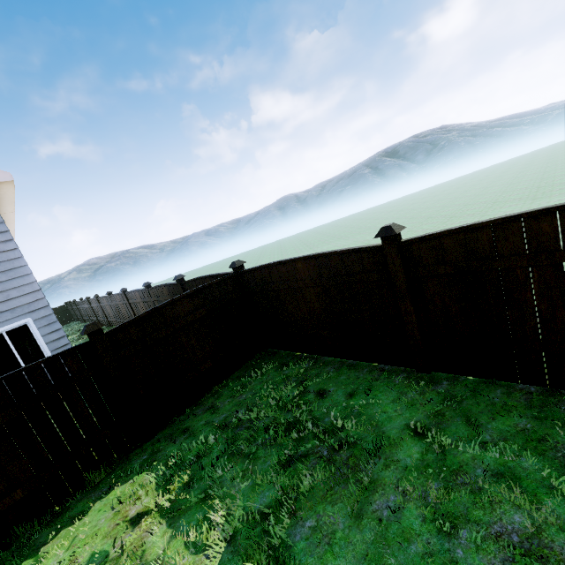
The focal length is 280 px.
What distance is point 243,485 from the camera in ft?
10.9

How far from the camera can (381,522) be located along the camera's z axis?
253 cm

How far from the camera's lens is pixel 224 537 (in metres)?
2.87

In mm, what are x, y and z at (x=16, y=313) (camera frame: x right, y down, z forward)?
(-7298, 859, 7746)

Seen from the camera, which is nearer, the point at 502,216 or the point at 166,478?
the point at 502,216

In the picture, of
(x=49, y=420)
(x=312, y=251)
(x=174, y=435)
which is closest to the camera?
(x=49, y=420)

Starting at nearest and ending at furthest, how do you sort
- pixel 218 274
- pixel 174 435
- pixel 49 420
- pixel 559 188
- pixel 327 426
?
pixel 327 426, pixel 49 420, pixel 174 435, pixel 218 274, pixel 559 188

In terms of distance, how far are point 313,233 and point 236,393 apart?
3363 cm

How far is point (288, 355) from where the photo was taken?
20.3ft

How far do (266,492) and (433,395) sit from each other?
2396 mm

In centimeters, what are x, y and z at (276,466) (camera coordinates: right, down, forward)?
(-7, 223, 343)

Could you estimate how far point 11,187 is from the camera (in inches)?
320

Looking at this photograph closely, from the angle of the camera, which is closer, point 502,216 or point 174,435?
point 502,216

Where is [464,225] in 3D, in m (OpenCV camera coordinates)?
(2.06, -0.64, 3.19)

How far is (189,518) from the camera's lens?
10.5 ft

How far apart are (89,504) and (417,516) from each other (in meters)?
4.26

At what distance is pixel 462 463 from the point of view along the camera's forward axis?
2.77 m

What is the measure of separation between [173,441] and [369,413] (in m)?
3.17

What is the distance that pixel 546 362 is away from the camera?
10.4 feet

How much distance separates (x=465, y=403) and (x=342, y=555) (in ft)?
7.19

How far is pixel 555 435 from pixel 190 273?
45.2 meters

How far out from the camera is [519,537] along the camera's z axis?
213 centimetres

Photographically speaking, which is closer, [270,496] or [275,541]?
[275,541]
